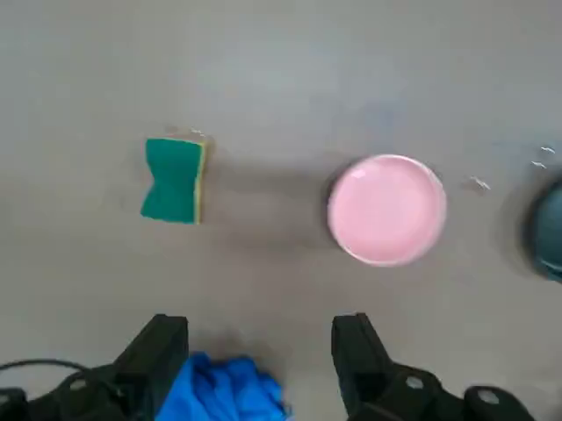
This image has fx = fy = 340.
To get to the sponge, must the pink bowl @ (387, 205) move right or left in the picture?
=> left
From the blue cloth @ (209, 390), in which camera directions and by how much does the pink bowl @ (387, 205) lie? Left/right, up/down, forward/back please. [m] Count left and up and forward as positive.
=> [-0.24, +0.25, -0.02]
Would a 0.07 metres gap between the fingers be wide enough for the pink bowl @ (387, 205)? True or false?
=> false
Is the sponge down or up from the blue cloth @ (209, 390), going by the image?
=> up
